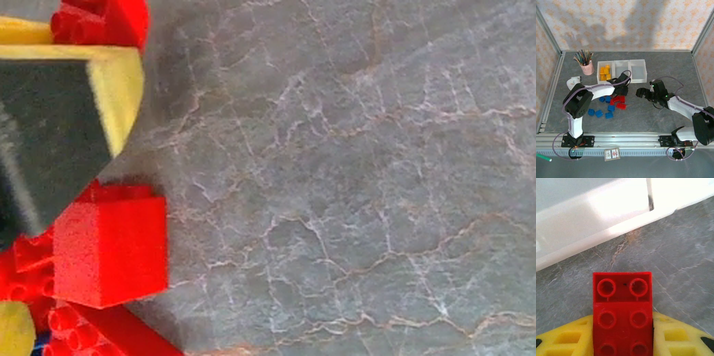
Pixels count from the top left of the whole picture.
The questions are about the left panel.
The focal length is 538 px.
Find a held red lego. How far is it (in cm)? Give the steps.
Position in the image: (96, 8)
Opposite edges: (59, 2), (148, 12)
Size in the image = √((148 - 59)² + (12 - 2)²) = 90 px
True size ≈ 3.3 cm
Depth = focal length · true size / size in the image = 538 · 3.3 / 90 = 19.7 cm
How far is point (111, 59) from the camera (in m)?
0.178
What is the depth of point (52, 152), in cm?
16.2
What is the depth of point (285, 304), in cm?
18.1
